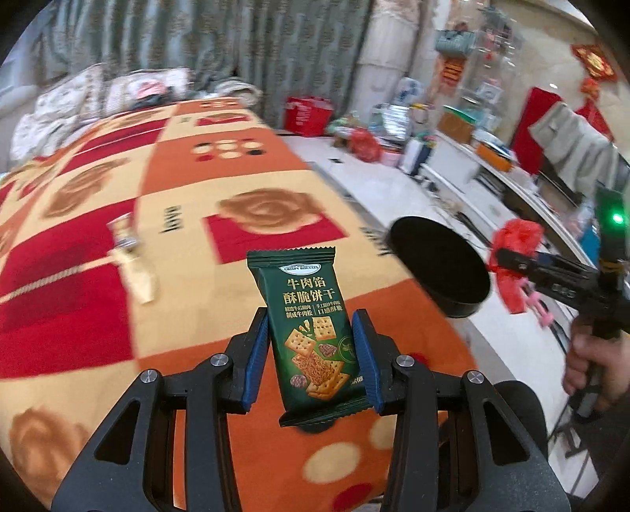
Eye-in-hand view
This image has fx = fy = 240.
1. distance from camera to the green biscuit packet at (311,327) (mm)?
110mm
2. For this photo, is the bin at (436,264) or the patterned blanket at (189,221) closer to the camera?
the patterned blanket
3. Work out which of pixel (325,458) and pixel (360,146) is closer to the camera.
pixel (325,458)
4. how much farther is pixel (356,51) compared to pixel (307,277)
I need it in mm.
1589mm
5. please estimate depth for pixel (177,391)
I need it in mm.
62mm
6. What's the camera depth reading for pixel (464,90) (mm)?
1353mm
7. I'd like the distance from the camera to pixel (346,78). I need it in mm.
1956mm
